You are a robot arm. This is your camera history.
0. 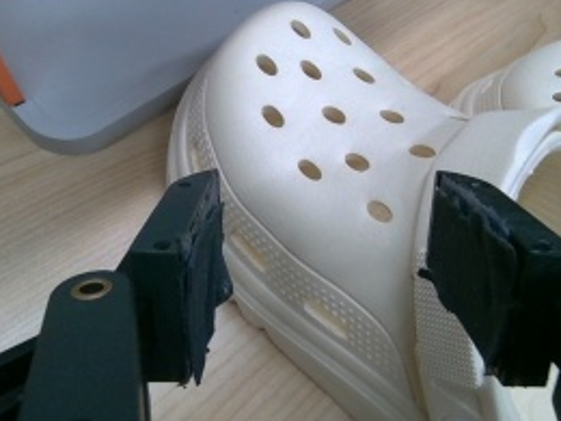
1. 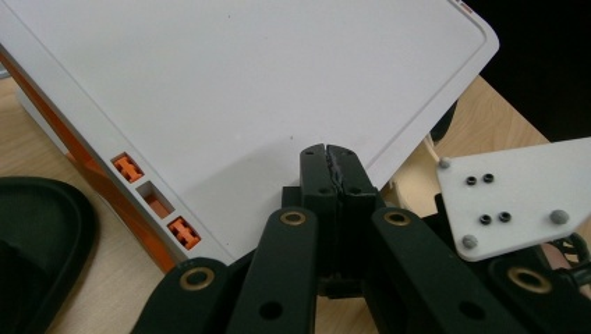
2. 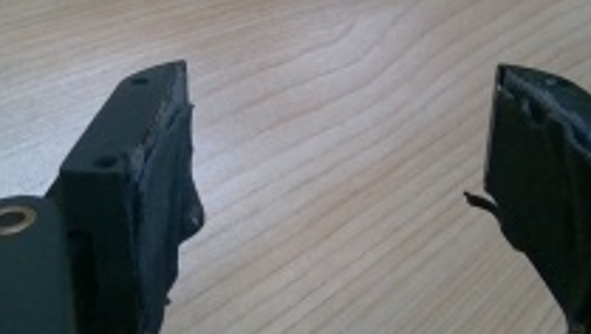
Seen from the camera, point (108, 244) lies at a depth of 7cm.
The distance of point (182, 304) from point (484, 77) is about 15cm.
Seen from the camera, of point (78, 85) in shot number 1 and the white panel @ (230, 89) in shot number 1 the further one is the white panel @ (230, 89) in shot number 1.
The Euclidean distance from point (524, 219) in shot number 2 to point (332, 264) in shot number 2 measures 9cm.
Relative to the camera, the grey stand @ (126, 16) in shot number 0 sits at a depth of 24cm.
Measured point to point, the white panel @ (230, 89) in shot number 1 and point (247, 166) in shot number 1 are 3cm apart.
